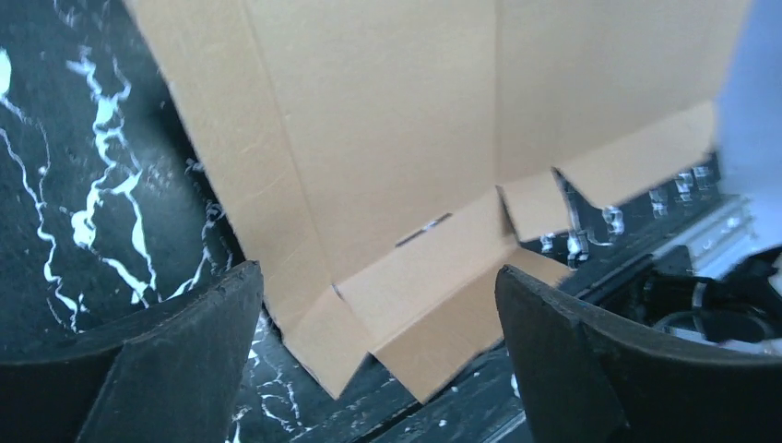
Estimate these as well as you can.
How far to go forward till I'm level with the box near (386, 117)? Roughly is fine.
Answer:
Approximately 6 in.
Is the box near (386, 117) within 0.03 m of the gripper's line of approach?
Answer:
No.
